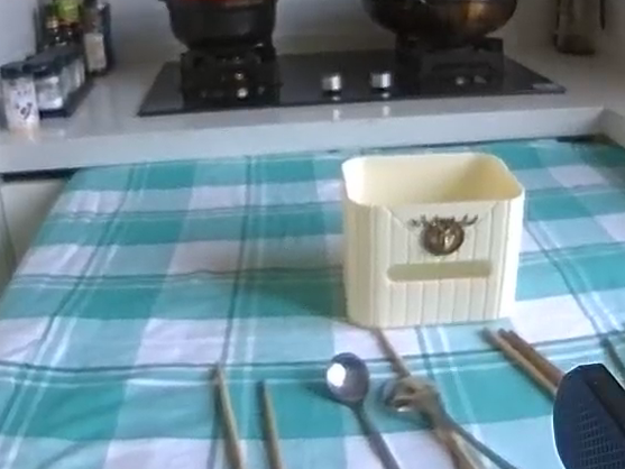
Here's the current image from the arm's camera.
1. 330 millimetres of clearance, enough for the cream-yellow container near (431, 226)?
Yes.
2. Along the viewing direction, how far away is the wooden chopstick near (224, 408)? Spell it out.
Five hundred twenty-eight millimetres.
